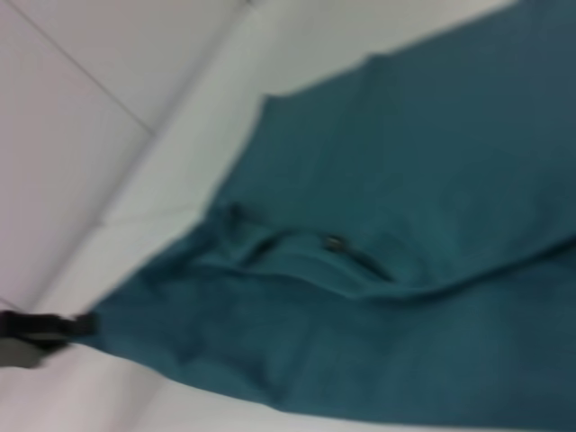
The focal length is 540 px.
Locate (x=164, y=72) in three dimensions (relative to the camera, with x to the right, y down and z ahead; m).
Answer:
(-0.252, -0.284, 1.072)

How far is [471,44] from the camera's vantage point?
533mm

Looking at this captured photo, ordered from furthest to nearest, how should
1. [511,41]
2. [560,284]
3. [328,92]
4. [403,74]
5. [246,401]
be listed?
[328,92]
[403,74]
[511,41]
[246,401]
[560,284]

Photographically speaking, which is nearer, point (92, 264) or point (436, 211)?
point (436, 211)

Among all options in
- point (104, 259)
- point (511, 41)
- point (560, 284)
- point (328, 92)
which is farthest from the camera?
point (104, 259)

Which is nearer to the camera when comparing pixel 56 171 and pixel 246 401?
pixel 246 401

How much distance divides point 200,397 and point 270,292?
0.10m

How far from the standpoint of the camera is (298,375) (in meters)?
0.39

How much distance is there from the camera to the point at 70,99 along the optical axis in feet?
3.10

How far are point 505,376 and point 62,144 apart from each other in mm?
843

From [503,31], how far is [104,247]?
0.64 meters

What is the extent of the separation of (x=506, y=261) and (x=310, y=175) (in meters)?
0.27

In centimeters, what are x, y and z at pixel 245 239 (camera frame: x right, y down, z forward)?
(-4.9, 2.2, 55.2)

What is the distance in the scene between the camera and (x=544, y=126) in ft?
1.29

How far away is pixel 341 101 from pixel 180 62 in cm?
56.8

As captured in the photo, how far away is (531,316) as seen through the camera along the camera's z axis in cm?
30.4

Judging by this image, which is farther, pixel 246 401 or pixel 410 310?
pixel 246 401

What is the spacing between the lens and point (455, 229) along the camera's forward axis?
38.3cm

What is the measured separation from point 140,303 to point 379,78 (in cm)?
35.7

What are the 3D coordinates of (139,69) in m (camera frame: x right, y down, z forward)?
(-0.289, -0.280, 1.036)

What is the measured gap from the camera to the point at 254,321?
0.47m

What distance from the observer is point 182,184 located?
811mm

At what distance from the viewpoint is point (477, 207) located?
384mm
